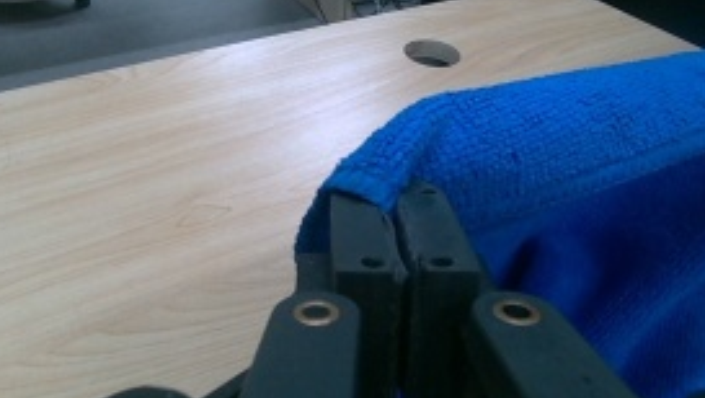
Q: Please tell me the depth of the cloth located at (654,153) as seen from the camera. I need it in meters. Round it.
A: 0.13 meters.
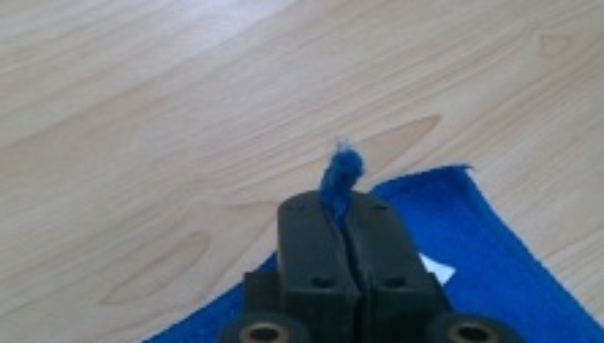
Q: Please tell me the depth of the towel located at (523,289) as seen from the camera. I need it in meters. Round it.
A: 0.18 meters.
